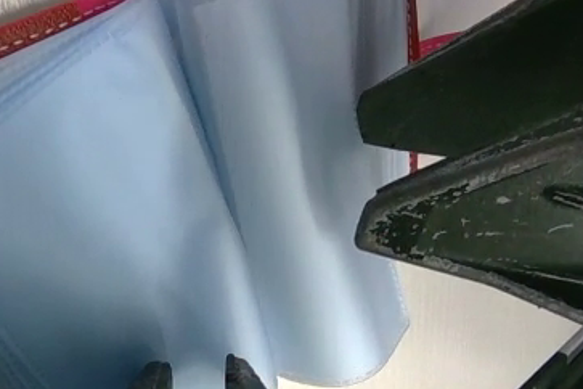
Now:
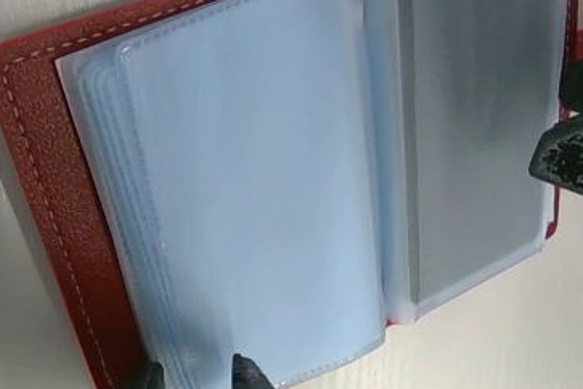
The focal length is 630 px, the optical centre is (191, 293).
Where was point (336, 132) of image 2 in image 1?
[173, 179]
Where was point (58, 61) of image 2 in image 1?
out of view
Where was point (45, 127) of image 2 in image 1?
out of view
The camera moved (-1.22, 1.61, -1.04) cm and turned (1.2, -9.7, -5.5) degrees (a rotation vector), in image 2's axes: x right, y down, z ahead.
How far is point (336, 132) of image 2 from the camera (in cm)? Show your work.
Same point in image 1: (173, 179)
Lens distortion: small
Corrected for the turn = (173, 179) rotated by (-1.2, 9.7, 5.5) degrees = (290, 195)
Parallax in y = 195 − 132 = 63 px
Pixels from centre = 195 − 293 = -98 px
Depth = (focal length × move down − pixels from centre × move ahead) ÷ parallax = (630 × 1.61 − (-98) × (-1.04)) ÷ 63 = (1014.3 − 101.92) ÷ 63 = 912.38 ÷ 63 = 14.5 cm
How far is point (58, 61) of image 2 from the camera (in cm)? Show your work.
Same point in image 1: out of view, so can't triangulate
Depth ≈ 11.3 cm
